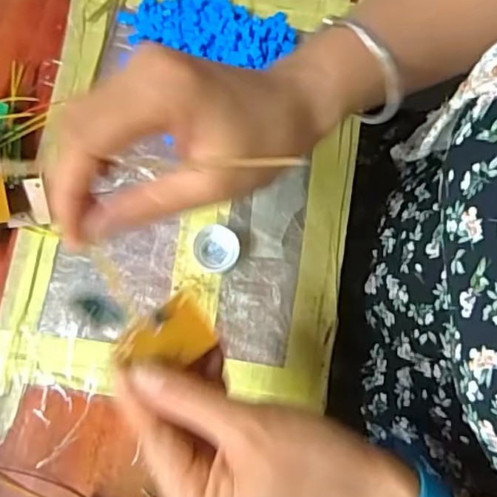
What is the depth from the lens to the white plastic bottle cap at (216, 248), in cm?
36.4
